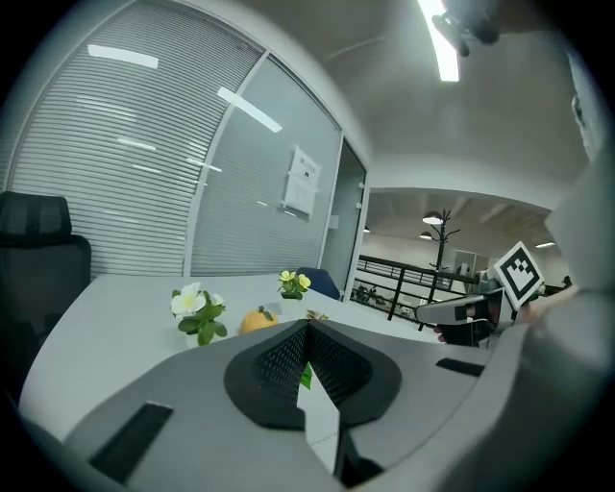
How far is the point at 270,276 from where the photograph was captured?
0.937 metres

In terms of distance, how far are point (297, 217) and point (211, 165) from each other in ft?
2.265

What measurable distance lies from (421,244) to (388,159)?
217.7cm

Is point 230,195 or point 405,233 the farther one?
point 405,233

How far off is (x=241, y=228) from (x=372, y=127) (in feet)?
9.364

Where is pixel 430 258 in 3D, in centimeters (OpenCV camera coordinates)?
(293.3, 22.7, 280.1)

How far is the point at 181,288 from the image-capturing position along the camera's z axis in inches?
18.21

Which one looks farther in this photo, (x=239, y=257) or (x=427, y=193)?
(x=427, y=193)

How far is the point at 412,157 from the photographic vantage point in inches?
67.14

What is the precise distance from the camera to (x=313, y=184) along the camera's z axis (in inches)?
46.56

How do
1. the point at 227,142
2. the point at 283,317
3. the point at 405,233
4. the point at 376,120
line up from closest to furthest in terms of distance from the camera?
1. the point at 283,317
2. the point at 227,142
3. the point at 376,120
4. the point at 405,233

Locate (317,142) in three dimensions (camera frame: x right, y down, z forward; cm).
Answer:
(10.3, -96.8, 114.2)

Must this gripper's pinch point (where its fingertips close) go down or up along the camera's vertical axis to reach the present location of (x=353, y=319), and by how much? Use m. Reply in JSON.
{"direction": "down", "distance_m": 0.226}

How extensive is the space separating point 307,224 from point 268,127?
0.788 meters

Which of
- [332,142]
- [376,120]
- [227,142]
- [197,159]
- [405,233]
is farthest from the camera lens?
[405,233]

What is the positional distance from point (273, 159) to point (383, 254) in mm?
3476

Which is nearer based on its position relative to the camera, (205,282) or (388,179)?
(205,282)

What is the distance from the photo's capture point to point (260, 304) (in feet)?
1.741

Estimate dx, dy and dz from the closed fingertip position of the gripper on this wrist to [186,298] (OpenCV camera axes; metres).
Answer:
(-0.218, 0.033, 0.097)

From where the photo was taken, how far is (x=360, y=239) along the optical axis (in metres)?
2.107

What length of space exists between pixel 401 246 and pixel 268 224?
3.455 metres

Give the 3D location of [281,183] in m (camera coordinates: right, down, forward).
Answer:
(-0.175, -0.462, 0.951)

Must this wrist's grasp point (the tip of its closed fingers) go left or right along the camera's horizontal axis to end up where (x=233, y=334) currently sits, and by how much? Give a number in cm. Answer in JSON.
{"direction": "left", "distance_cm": 19.5}

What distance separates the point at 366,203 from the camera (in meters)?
2.100

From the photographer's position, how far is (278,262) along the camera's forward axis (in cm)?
106.4

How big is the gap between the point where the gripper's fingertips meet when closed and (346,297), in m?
2.248

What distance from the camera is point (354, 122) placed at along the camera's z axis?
1.534 meters
